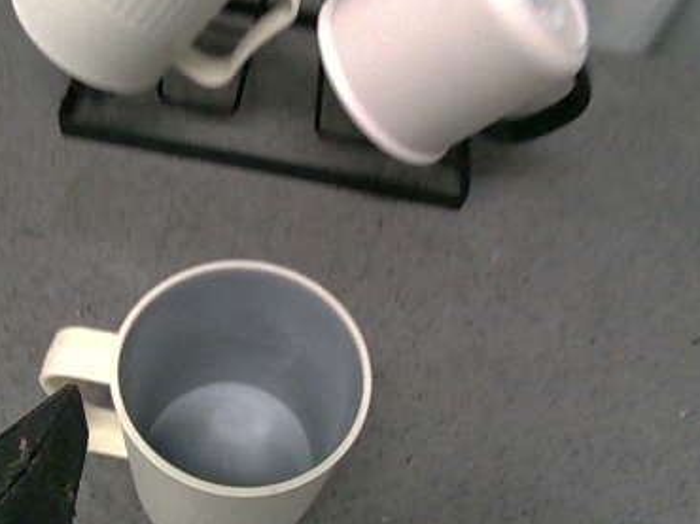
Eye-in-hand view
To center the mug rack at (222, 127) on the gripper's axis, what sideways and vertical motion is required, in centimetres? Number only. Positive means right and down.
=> [-6.5, 9.0]
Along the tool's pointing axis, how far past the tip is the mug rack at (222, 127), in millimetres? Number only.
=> 321
